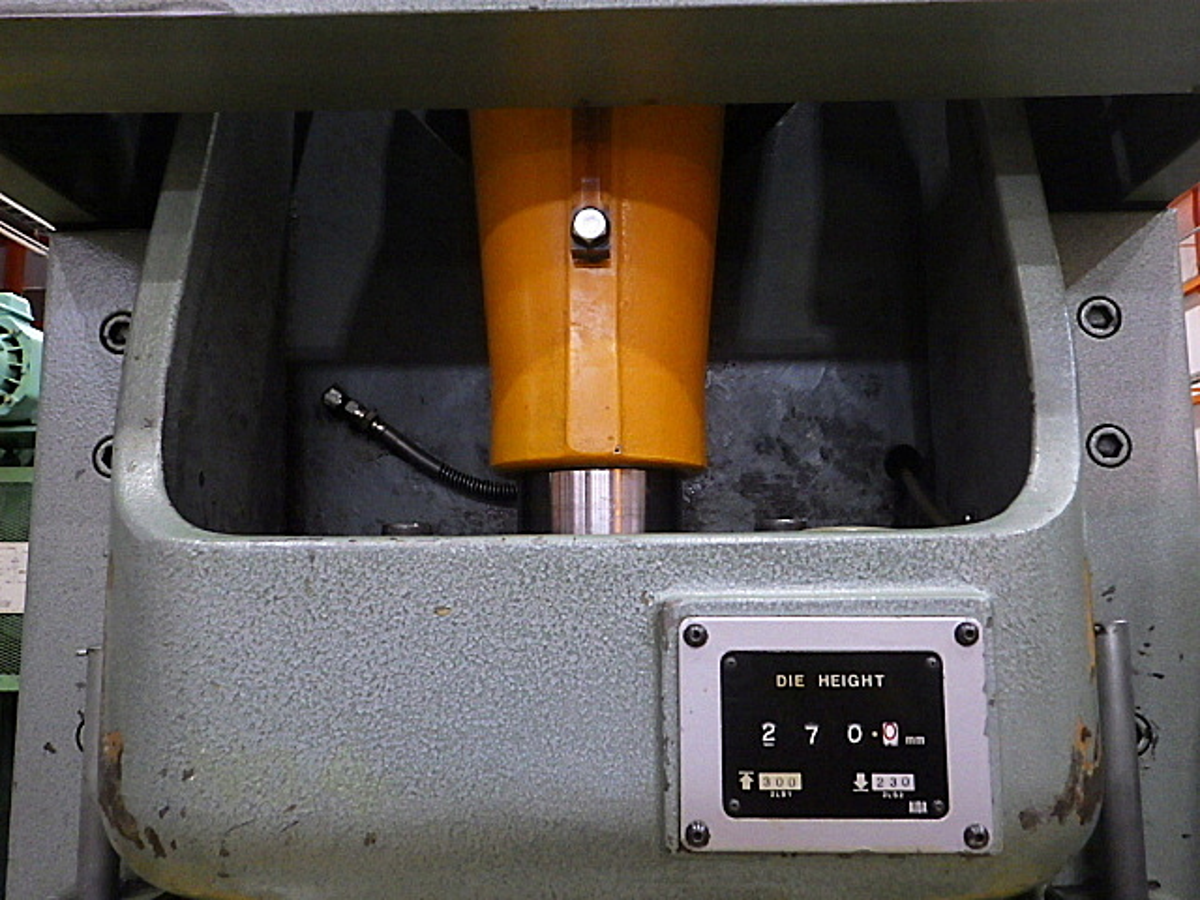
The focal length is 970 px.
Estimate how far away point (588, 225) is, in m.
0.515
